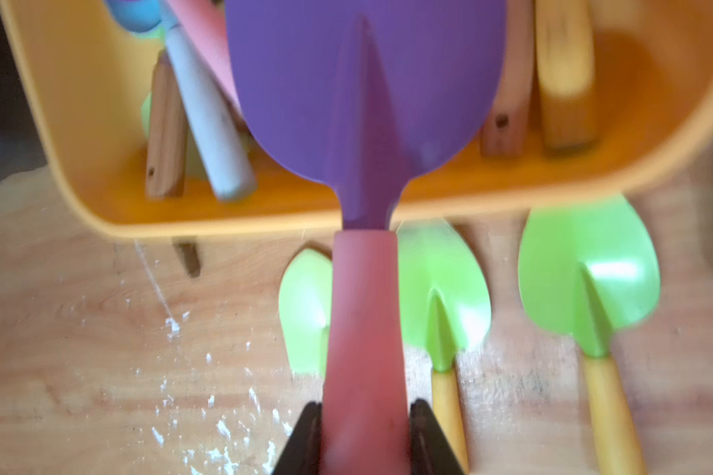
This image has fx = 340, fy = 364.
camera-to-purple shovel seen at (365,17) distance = 9.2 centimetres
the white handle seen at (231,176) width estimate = 2.5 centimetres
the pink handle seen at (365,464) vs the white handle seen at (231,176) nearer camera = the pink handle
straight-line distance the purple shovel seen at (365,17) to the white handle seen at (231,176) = 14.3 centimetres
